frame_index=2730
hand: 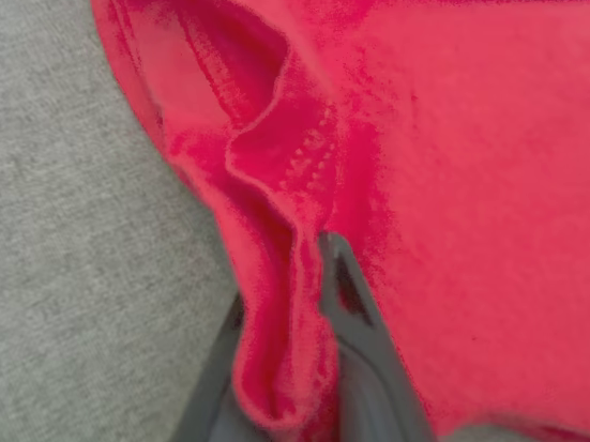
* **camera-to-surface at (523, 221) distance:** 4.5 inches.
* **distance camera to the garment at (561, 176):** 4.8 inches.
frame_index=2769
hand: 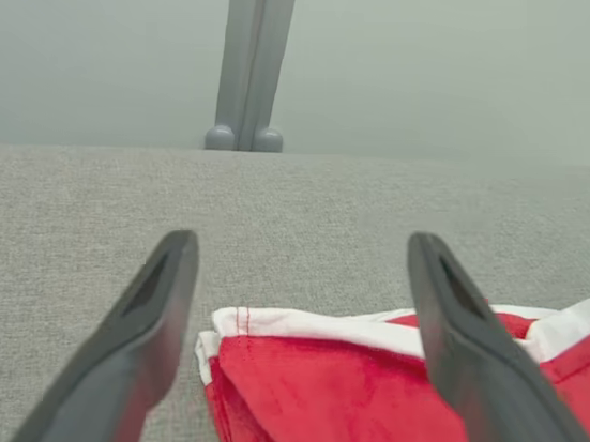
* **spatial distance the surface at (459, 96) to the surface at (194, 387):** 26.8 inches.
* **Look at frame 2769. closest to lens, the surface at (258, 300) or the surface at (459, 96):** The surface at (258, 300).
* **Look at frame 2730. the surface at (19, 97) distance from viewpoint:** 4.8 inches.
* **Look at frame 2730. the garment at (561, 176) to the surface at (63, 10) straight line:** 5.3 inches.
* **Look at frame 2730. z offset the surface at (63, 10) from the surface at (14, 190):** 1.2 inches.
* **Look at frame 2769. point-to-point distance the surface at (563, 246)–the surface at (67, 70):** 21.9 inches.
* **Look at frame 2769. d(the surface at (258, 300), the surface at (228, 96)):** 18.4 inches.
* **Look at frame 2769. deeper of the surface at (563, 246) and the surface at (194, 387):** The surface at (563, 246).
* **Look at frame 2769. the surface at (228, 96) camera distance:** 27.2 inches.
